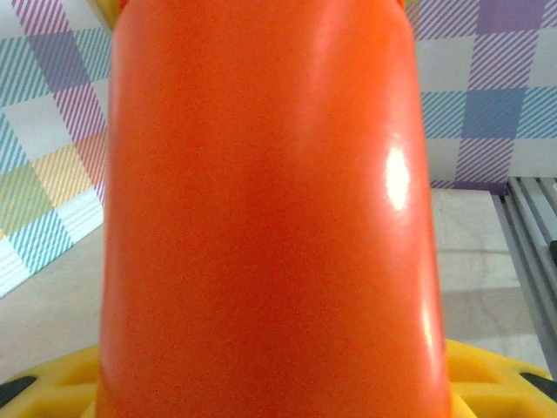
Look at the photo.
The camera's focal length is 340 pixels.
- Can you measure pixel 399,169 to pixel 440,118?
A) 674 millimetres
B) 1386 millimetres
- A) 674 millimetres
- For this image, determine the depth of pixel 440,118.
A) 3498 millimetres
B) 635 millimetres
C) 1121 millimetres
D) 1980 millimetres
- B) 635 millimetres
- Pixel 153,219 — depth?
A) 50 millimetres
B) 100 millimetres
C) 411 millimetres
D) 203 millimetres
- A) 50 millimetres
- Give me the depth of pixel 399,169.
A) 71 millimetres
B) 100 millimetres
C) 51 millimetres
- C) 51 millimetres
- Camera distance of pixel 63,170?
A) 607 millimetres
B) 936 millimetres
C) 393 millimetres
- A) 607 millimetres
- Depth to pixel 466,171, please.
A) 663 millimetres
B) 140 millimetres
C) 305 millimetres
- A) 663 millimetres
